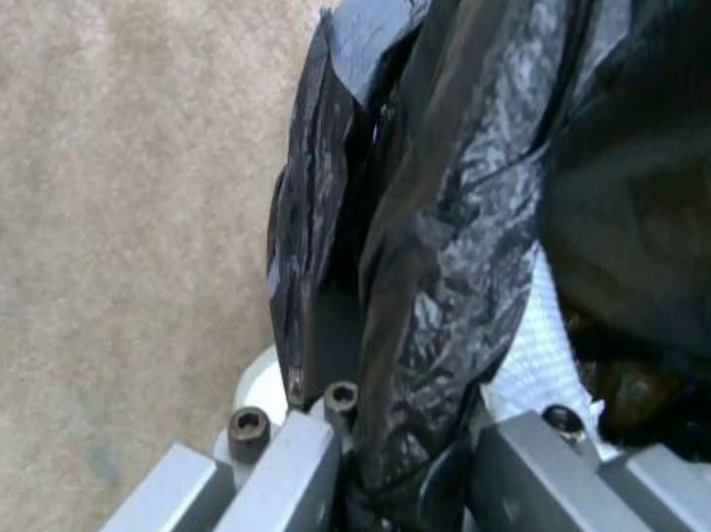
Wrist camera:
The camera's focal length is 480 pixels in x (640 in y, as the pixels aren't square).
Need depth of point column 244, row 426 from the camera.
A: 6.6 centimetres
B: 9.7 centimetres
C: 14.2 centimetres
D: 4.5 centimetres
B
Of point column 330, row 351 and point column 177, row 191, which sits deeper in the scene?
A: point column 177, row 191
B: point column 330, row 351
A
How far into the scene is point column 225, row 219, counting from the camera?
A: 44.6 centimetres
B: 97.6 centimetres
A
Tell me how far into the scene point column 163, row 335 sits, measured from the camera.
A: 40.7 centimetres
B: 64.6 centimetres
A
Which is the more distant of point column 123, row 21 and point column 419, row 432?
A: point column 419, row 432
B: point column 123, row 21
B
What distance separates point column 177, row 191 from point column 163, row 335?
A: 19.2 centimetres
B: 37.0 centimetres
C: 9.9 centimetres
C
